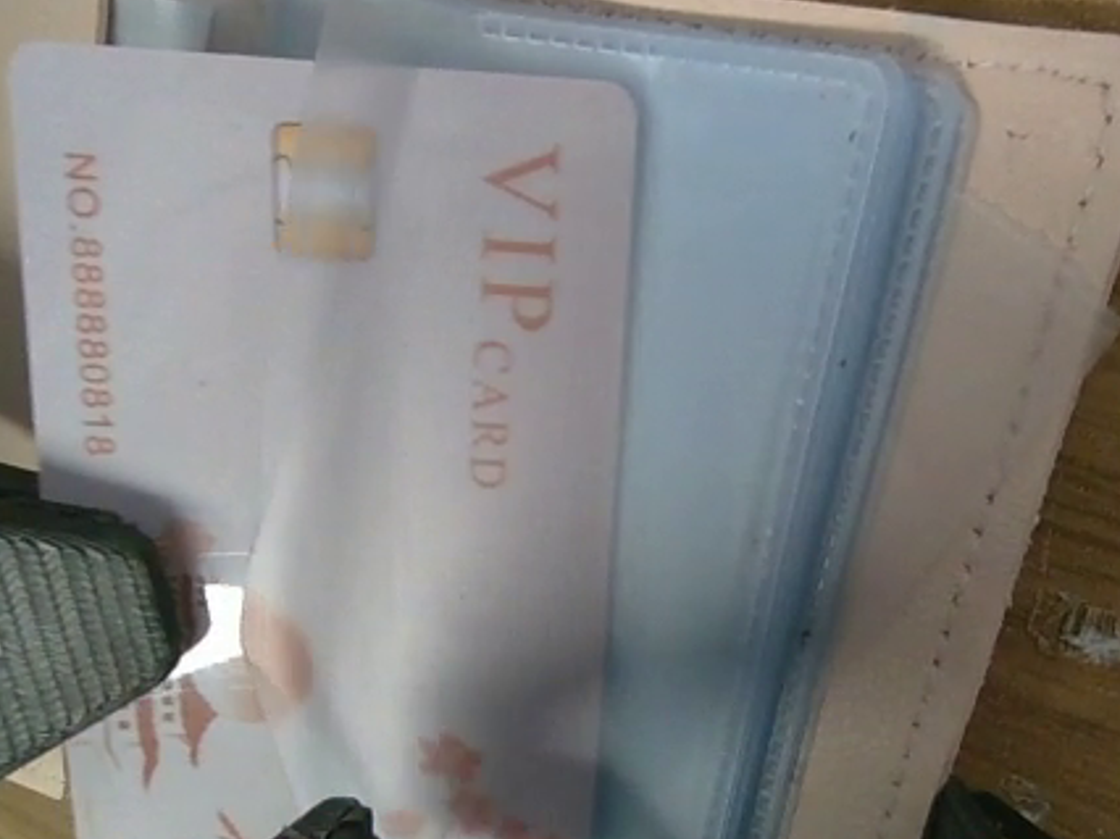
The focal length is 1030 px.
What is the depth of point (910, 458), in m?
0.087
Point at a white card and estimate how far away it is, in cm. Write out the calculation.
Location: (361, 422)
Edge pixels: (44, 477), (610, 513)
Size in the image = √((610 - 44)² + (513 - 477)²) = 567 px
Actual size ≈ 5.4 cm
Distance = focal length · actual size / size in the image = 1030 · 5.4 / 567 = 9.8 cm
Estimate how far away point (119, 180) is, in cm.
8.9
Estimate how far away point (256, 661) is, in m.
0.102
